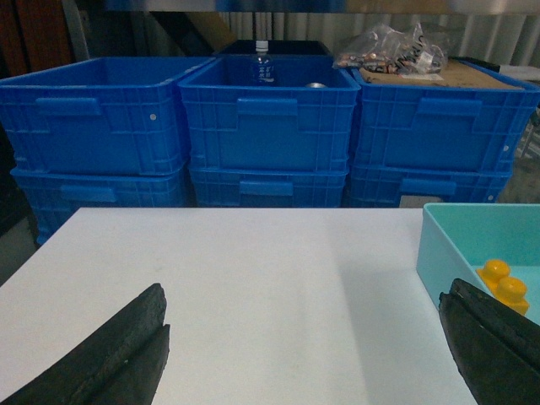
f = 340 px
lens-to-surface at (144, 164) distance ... 61.2 cm.
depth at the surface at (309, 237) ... 55.7 cm.
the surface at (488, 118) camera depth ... 61.5 cm.
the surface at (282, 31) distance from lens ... 194.9 cm.
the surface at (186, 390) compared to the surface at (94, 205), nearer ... The surface at (186, 390).
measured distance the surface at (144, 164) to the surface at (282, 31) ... 166.0 cm.
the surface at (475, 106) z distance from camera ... 59.2 cm.
